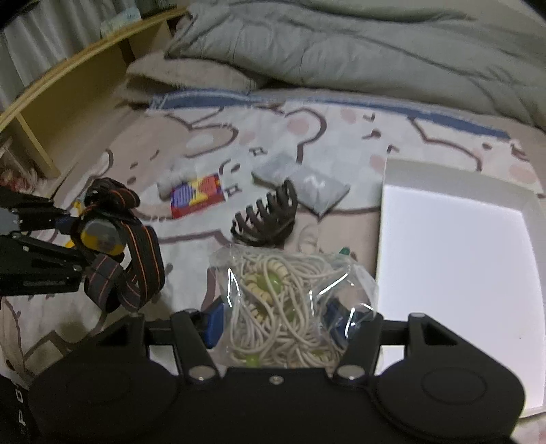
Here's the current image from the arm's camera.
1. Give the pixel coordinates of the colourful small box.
(196, 198)
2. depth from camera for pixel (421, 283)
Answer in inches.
~10.1 inches.
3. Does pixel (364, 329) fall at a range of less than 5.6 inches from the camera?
Yes.
